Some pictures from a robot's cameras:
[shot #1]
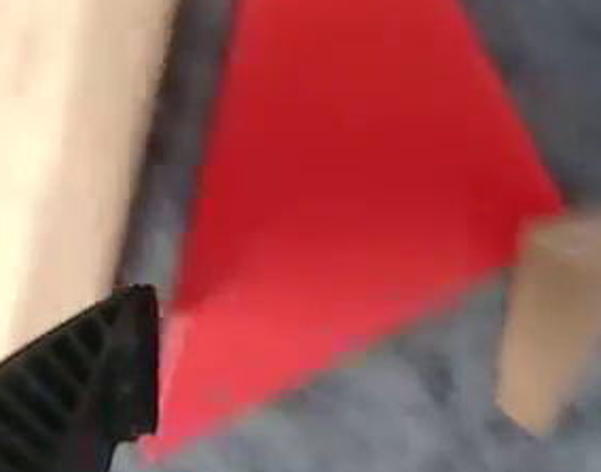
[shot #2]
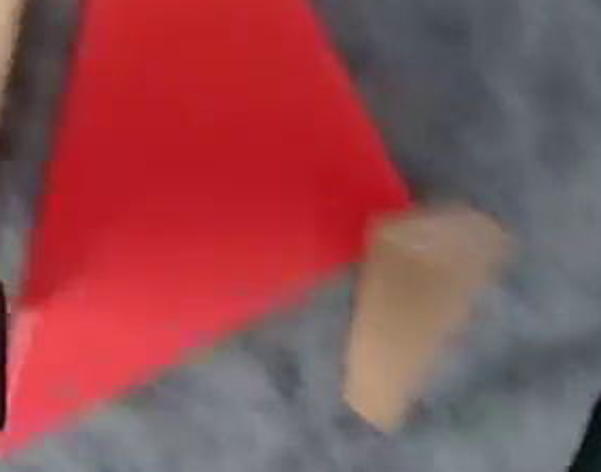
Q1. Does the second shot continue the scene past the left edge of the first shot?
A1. no

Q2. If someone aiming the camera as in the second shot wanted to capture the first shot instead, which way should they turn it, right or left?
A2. left

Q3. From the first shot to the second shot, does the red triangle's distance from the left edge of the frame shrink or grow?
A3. shrink

